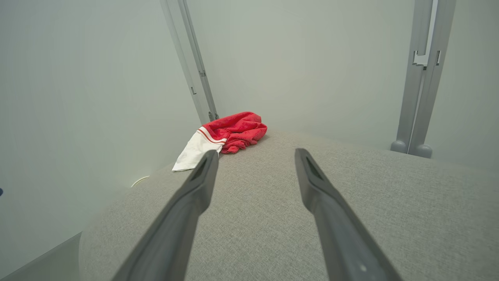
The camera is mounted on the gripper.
how wide would u say the red fabric is Answer: 4.8 inches.
Could you estimate how far the red fabric is from the camera? Answer: 19.6 inches.
